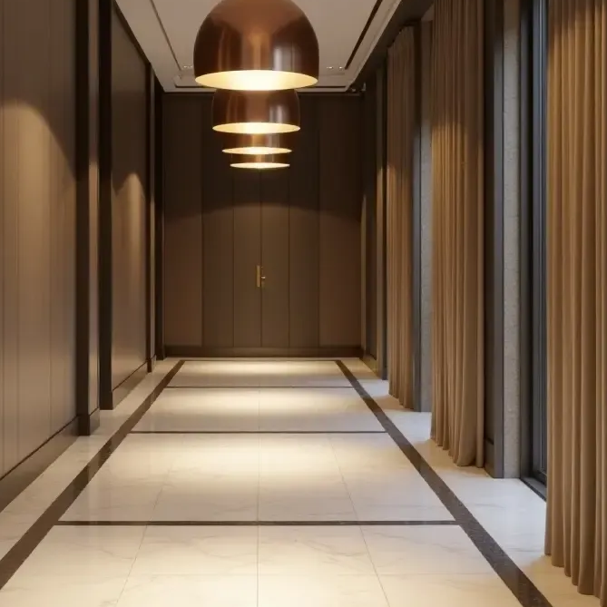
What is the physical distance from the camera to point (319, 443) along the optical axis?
8272 mm

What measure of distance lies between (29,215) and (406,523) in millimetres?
2958

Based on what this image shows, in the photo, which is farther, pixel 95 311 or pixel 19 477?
pixel 95 311

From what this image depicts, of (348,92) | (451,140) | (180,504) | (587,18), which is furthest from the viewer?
(348,92)

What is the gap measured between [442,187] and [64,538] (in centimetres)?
418

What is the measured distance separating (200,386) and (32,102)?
5.48 meters

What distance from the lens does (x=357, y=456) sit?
25.3 feet

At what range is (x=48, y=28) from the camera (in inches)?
289

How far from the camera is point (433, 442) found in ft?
27.5

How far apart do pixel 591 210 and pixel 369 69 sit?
8.94 meters

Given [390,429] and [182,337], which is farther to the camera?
[182,337]

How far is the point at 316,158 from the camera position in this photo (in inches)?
595

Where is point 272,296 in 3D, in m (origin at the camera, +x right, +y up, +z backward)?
(-0.42, 0.10, -15.16)

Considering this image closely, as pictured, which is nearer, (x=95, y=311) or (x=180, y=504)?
(x=180, y=504)

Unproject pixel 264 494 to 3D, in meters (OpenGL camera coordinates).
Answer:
(-0.23, -1.10, -6.40)

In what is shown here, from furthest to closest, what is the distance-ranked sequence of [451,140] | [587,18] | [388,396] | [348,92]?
[348,92] → [388,396] → [451,140] → [587,18]

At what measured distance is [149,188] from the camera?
13.5 metres

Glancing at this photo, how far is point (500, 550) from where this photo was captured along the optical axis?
207 inches

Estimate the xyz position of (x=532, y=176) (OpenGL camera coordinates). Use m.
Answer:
(1.40, 0.78, -6.84)

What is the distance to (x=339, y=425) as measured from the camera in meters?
9.12

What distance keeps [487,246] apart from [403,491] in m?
1.68

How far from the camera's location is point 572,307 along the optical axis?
481 cm

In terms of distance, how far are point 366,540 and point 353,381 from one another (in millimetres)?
7048
